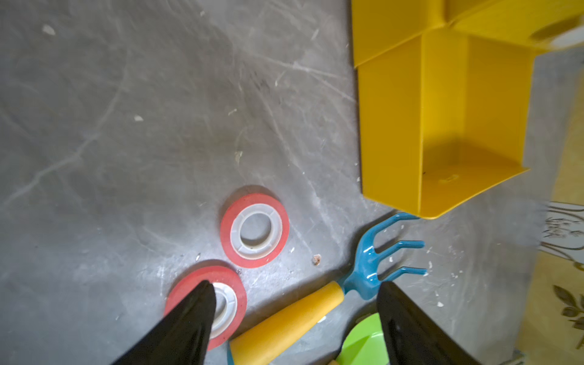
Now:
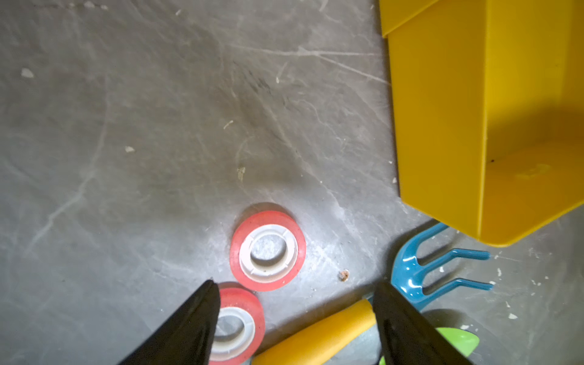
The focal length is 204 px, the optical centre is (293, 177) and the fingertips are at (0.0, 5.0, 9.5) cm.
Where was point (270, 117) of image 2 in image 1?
[267, 112]
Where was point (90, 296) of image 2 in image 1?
[64, 267]
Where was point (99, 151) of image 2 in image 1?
[108, 116]
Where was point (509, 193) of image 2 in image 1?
[435, 190]
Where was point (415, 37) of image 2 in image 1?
[377, 70]
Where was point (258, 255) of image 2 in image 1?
[246, 233]
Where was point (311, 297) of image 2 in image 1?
[288, 280]
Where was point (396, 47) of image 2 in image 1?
[364, 76]
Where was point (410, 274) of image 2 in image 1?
[368, 261]
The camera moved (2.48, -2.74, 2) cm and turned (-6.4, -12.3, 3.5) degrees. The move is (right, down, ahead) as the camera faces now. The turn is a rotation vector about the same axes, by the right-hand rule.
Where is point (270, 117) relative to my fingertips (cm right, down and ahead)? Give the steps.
Match in image 1: (267, 112)
Lens distortion: small
Corrected for the turn = (267, 112) rotated by (6.4, 12.3, -3.5) degrees = (306, 87)
Shift in x = 306 − 270 = 36 px
Pixels from centre = 306 − 293 = 13 px
Depth = (focal length × move right − pixels from centre × move ahead) / shift = (204 × 2.48 − 13 × 2) / 36 = (505.92 − 26) / 36 = 479.92 / 36 = 13.3 cm
Right of the camera ≈ -1.5 cm
Down from the camera ≈ -3.7 cm
Offset = (right, down, depth) − fingertips = (-1.5, -3.7, 13.3) − (0.0, 5.0, 9.5) = (-1.5, -8.7, 3.8) cm
Between the fingers? no
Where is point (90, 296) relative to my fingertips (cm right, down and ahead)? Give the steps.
Match in image 1: (64, 267)
Lens distortion: small
Corrected for the turn = (64, 267) rotated by (6.4, 12.3, -3.5) degrees = (155, 238)
Shift in x = 155 − 90 = 65 px
Pixels from centre = 155 − 293 = -138 px
Depth = (focal length × move right − pixels from centre × move ahead) / shift = (204 × 2.48 − (-138) × 2) / 65 = (505.92 − (-276)) / 65 = 781.92 / 65 = 12.0 cm
Right of the camera ≈ -12.0 cm
Down from the camera ≈ 6.6 cm
Offset = (right, down, depth) − fingertips = (-12.0, 6.6, 12.0) − (0.0, 5.0, 9.5) = (-12.0, 1.6, 2.5) cm
Between the fingers? no
